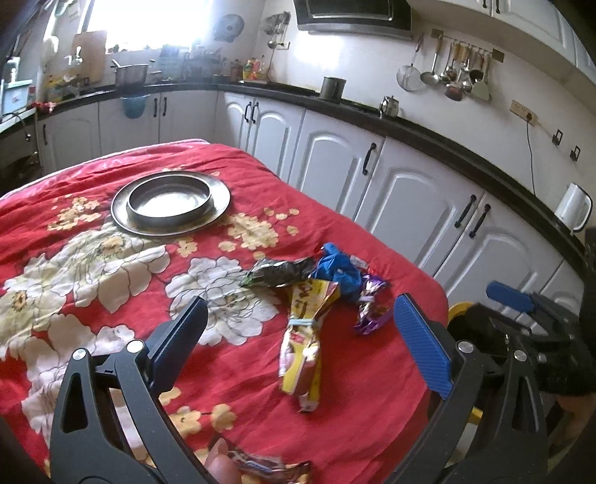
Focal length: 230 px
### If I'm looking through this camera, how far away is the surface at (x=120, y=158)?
43.4 cm

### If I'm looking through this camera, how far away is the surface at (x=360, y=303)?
23.3 cm

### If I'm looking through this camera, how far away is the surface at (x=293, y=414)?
14.0 cm

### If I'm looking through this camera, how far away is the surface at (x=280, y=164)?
110.2 cm

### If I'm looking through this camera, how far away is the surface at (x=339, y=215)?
39.4 cm

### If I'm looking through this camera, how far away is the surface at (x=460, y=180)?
56.4 cm

